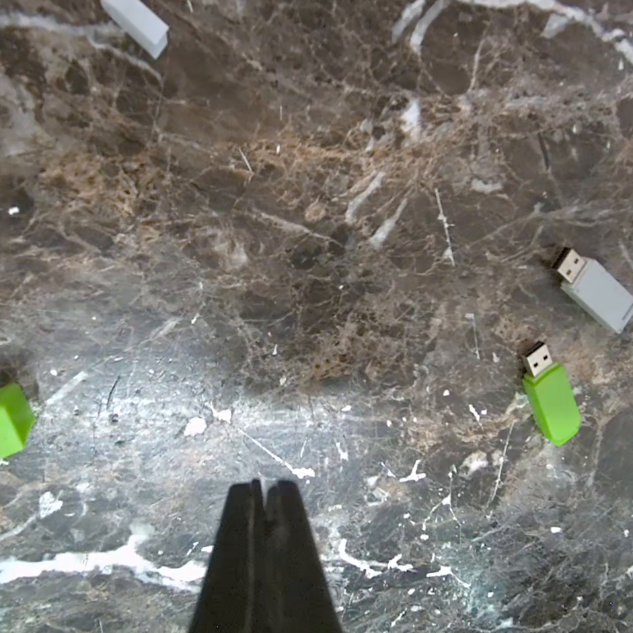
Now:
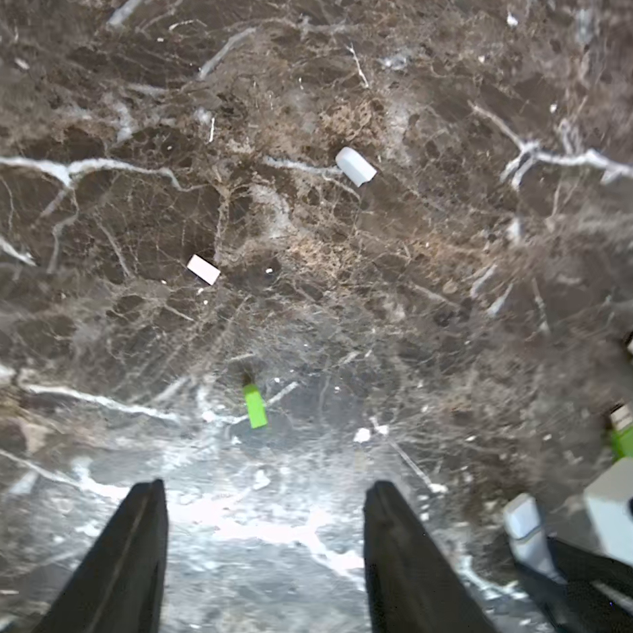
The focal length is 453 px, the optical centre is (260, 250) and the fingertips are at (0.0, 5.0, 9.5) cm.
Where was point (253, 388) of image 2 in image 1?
[15, 389]
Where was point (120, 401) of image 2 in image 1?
out of view
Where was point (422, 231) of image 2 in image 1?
[270, 128]
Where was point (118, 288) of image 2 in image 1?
out of view
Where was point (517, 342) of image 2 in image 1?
[411, 279]
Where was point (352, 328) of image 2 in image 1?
[167, 286]
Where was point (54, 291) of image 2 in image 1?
out of view
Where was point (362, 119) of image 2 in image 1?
out of view
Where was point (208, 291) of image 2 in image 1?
out of view
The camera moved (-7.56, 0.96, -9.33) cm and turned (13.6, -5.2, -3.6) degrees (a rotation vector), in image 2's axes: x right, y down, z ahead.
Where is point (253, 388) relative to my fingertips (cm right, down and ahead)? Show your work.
Same point in image 1: (15, 389)
Lens distortion: small
Without the rotation = (15, 389) rotated by (-13.6, 5.2, 3.6) degrees = (32, 492)
Shift in x = 32 - 253 = -221 px
Pixels from centre = 32 - 260 = -228 px
Depth = (focal length * move right - pixels from centre * move ahead) / shift = (453 * (-7.56) - (-228) * (-9.33)) / (-221) = (-3424.68 - 2127.24) / (-221) = -5551.92 / (-221) = 25.1 cm
Right of the camera: about -0.4 cm
Down from the camera: about 7.2 cm
Offset = (right, down, depth) - fingertips = (-0.4, 7.2, 25.1) - (0.0, 5.0, 9.5) = (-0.4, 2.2, 15.6) cm
If I closed now, would that point be between the fingertips? no
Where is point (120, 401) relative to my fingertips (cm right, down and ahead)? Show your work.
Same point in image 1: out of view, so can't triangulate
Estimated depth: about 24.2 cm
Right of the camera: about -7.5 cm
Down from the camera: about 7.5 cm
Offset = (right, down, depth) - fingertips = (-7.5, 7.5, 24.2) - (0.0, 5.0, 9.5) = (-7.5, 2.5, 14.7) cm
If I closed now, would that point be between the fingertips? no
